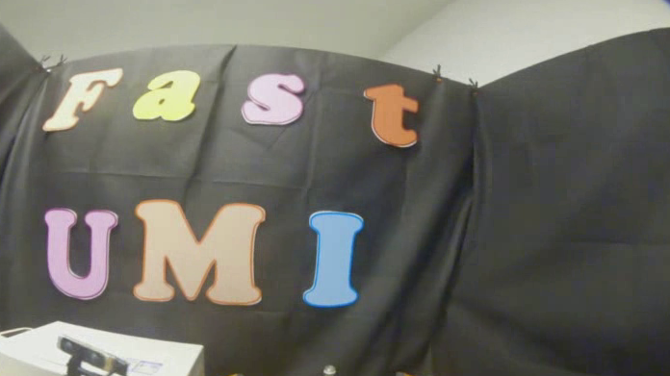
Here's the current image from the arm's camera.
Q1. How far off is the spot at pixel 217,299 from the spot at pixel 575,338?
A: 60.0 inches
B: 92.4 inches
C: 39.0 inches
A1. C

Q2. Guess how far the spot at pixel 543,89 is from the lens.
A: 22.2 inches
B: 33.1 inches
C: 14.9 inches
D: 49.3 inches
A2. B

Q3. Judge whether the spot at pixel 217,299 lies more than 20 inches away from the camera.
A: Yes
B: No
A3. A

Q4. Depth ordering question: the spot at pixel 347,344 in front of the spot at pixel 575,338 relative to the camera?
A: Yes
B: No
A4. B

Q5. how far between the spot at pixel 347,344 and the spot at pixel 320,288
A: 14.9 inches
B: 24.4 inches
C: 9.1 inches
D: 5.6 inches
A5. C

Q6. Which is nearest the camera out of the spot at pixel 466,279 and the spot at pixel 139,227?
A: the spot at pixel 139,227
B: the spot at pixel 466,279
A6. A

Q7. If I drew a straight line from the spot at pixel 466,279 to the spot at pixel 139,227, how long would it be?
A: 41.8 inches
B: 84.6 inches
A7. A

